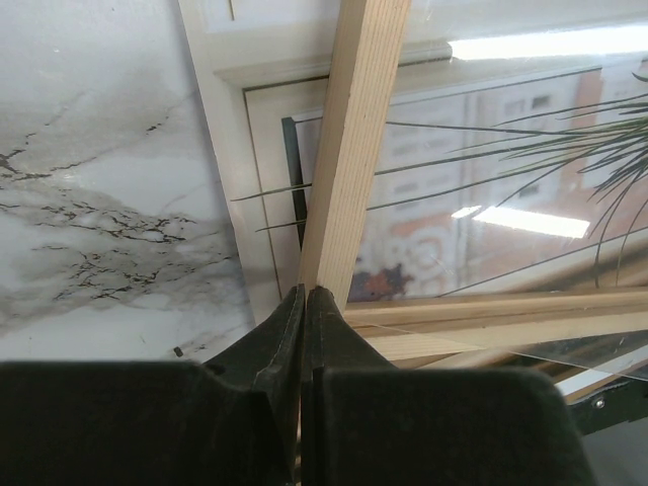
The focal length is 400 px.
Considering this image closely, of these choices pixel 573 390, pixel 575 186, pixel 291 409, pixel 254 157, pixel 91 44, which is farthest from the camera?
pixel 573 390

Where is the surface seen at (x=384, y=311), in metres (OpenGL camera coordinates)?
(0.027, -0.030, -0.185)

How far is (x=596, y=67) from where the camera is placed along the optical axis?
0.177 meters

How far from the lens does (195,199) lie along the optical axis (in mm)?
146

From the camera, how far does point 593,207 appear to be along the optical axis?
217 millimetres

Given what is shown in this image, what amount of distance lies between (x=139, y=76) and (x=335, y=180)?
0.070m

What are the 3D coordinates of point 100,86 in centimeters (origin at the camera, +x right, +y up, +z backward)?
(-7.0, 5.0, -12.1)

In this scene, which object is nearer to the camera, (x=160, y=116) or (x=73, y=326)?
(x=160, y=116)

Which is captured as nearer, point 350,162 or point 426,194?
point 350,162

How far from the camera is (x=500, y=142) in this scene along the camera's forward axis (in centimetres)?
17.6

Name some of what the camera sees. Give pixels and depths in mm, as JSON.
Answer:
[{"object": "bar", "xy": [354, 132], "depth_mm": 130}]

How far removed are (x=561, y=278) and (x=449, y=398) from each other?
0.239 m

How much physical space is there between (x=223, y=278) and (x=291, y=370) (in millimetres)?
85

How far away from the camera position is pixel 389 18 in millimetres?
120

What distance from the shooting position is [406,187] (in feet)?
0.557

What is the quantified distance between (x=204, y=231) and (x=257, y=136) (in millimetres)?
42

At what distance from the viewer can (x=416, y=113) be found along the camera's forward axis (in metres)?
0.157

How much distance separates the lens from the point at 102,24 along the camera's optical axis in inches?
4.52
